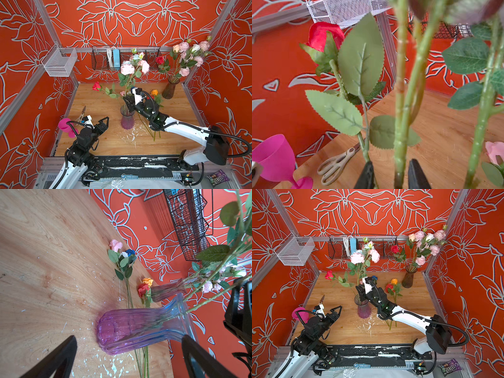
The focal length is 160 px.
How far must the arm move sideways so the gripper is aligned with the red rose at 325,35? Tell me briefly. About 3.3 in left.
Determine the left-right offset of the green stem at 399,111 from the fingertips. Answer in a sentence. That's 0.2 in right.
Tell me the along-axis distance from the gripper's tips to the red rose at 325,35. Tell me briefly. Roughly 5.9 in.
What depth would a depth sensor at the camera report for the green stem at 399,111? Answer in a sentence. It's about 3.2 in away.
